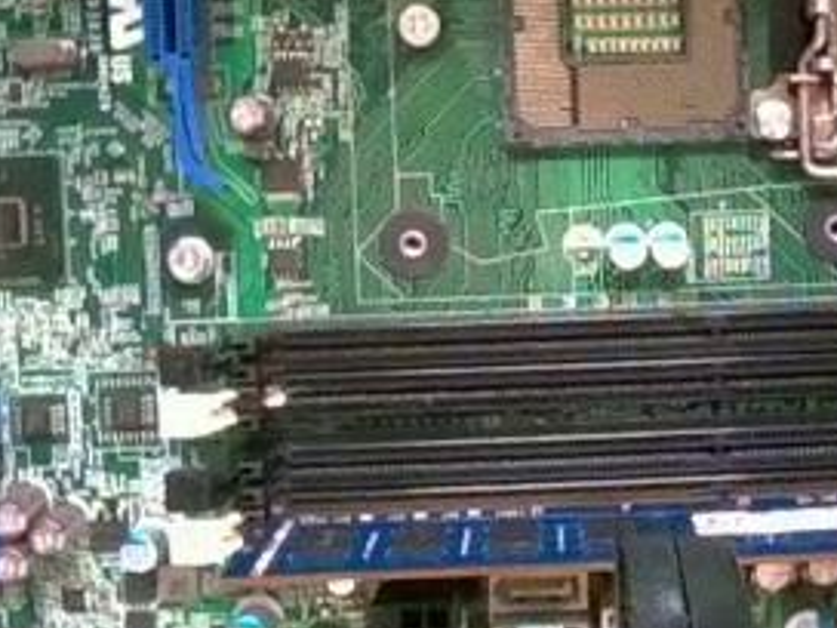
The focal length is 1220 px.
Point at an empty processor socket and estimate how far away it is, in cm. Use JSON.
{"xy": [623, 23], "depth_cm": 21.2}
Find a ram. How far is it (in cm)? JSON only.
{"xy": [530, 537], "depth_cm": 19.4}
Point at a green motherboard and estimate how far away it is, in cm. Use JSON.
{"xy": [438, 155], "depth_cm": 21.3}
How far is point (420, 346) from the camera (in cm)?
20.9
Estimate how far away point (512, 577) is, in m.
0.204
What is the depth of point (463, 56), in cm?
21.2
